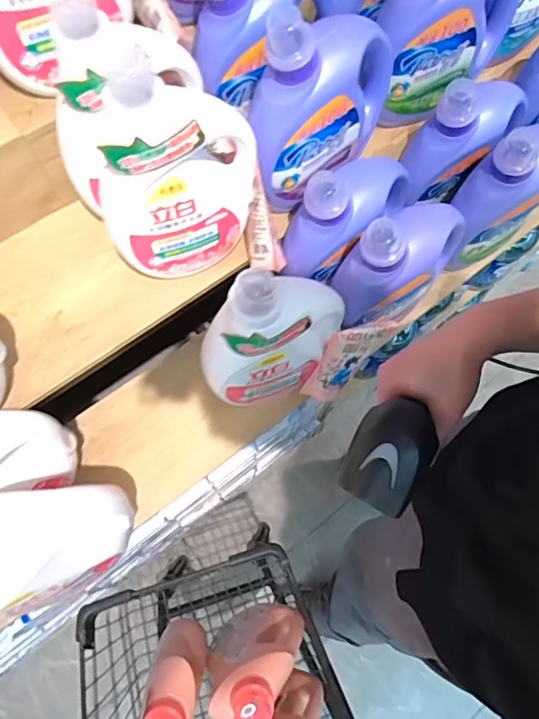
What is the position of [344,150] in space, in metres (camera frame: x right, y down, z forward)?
(0.110, -0.304, 0.739)

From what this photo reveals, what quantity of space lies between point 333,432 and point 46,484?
1043 mm

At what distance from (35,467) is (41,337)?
7.52 inches

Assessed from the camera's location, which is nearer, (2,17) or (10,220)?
(2,17)

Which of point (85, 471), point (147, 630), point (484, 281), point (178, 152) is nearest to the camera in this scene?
point (178, 152)

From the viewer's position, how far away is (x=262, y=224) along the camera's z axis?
0.707 meters

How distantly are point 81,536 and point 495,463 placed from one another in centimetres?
45.0

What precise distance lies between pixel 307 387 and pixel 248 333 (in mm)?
248

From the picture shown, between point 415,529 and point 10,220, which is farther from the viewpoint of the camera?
point 10,220

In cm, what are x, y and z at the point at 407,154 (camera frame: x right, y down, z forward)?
(23.1, -34.5, 85.2)

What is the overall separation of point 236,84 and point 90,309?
38.6 centimetres

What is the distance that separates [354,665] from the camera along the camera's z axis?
143.4cm

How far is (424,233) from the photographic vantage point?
70.2 centimetres

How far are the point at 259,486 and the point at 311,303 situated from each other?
1.029 meters

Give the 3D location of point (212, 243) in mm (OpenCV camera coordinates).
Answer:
(-81, -164, 719)

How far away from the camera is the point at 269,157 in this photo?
693 millimetres

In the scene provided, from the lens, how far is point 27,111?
693mm

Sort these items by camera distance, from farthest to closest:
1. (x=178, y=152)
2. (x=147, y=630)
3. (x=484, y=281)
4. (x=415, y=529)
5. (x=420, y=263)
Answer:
1. (x=484, y=281)
2. (x=147, y=630)
3. (x=420, y=263)
4. (x=415, y=529)
5. (x=178, y=152)

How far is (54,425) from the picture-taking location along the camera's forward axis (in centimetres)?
65.2

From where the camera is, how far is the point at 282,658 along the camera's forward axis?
0.764 meters

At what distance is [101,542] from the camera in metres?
0.619

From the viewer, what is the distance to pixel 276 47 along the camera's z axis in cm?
56.8

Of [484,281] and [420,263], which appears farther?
[484,281]
